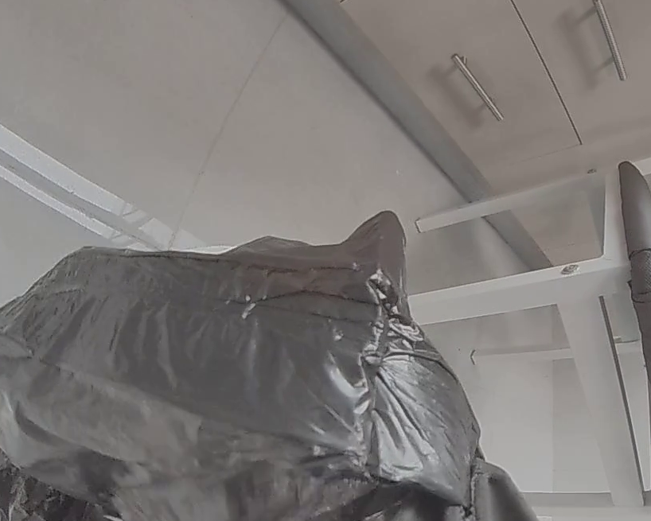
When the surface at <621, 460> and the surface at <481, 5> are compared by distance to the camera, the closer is the surface at <621, 460>.
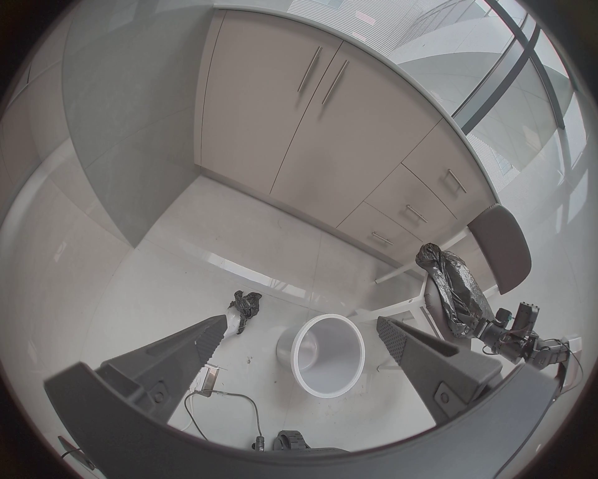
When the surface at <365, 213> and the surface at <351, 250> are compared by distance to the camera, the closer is the surface at <365, 213>.
